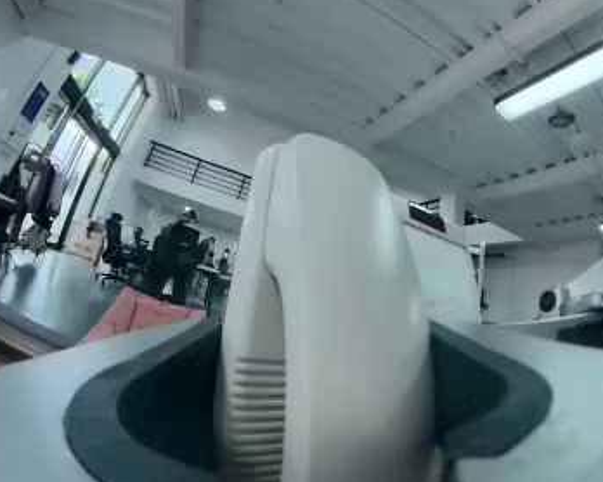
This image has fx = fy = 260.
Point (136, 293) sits 1.77 meters from the camera.
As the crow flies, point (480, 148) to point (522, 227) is 2.25 meters.
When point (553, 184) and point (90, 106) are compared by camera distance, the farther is point (90, 106).
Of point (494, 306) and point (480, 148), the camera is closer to point (480, 148).
